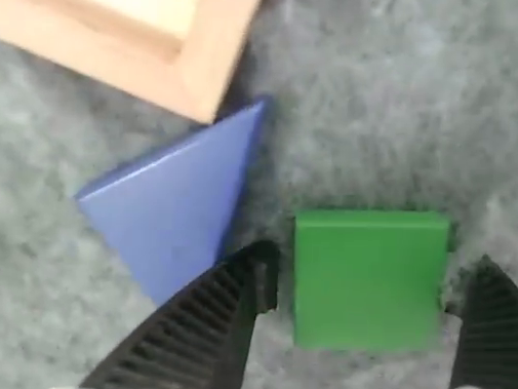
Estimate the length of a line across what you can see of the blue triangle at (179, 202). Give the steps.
Physical span ≈ 4.1 cm
Opposite edges: (116, 250), (260, 142)
Apparent span = √((260 − 116)² + (250 − 142)²) = 180 px
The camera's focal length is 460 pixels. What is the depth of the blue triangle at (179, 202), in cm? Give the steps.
Depth = focal length × physical span / apparent span = 460 × 4.1 / 180 = 10.5 cm
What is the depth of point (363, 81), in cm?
10.2
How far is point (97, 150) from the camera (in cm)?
10.8
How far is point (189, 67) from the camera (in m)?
0.09
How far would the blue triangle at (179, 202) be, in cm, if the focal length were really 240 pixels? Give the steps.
Depth = focal length × physical span / apparent span = 240 × 4.1 / 180 = 5.5 cm
